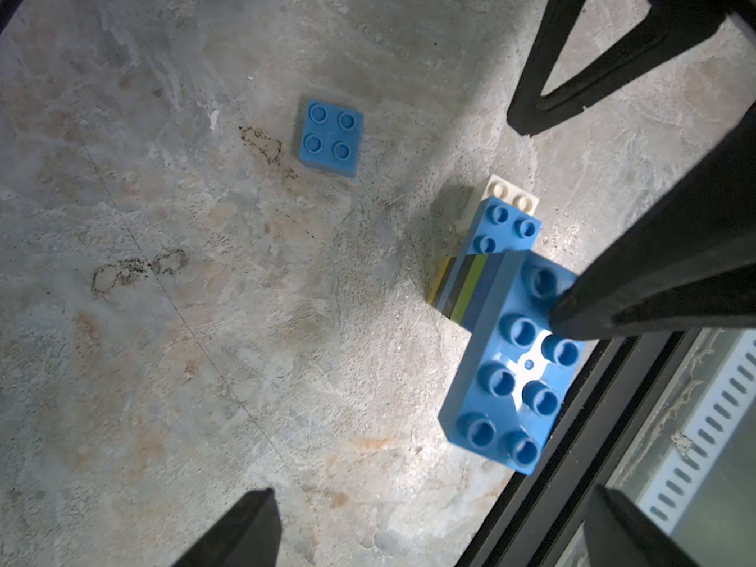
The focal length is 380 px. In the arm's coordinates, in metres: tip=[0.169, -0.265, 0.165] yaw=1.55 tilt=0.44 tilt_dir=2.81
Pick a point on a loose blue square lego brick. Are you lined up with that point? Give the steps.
Loose blue square lego brick: at (331, 137)
Where the gripper would land: (397, 361)
Offset right in the image: about -0.038 m
Offset up in the image: about 0.127 m
Image right, in the arm's axes = (cos(yaw), sin(yaw)) = (cos(1.55), sin(1.55)) = (0.021, 1.000)
Image up, in the arm's axes = (-sin(yaw), cos(yaw)) = (-1.000, 0.021)
Move = offset right * image right + offset up * image up = -0.038 * (0.021, 1.000) + 0.127 * (-1.000, 0.021) = (-0.128, -0.035) m
New position = tip + move = (0.169, -0.265) + (-0.128, -0.035) = (0.041, -0.300) m
Distance to move = sqrt((-0.128)^2 + (-0.035)^2) = 0.133 m
Lined up (within 0.02 m)? 0.133 >= 0.02, so no
